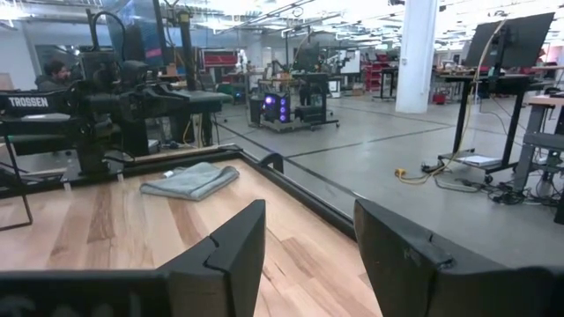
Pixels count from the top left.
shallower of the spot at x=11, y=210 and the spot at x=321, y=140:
The spot at x=11, y=210.
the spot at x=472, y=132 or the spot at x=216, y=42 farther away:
The spot at x=216, y=42.
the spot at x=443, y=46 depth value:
18 ft.
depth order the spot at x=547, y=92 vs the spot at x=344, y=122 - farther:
The spot at x=344, y=122.
